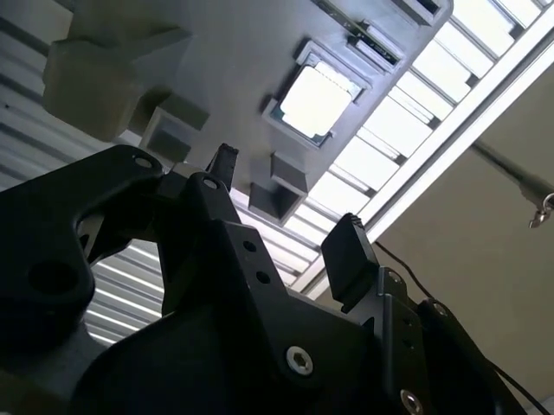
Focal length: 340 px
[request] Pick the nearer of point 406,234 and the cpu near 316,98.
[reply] The cpu near 316,98 is closer.
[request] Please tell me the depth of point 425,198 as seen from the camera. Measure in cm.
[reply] 126.3 cm or so.
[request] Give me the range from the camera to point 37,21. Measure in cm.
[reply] Its depth is about 23.9 cm.
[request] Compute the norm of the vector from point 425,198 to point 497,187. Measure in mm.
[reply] Estimated: 258 mm.
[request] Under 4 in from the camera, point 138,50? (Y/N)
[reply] N
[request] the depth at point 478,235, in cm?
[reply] 134.9 cm or so.
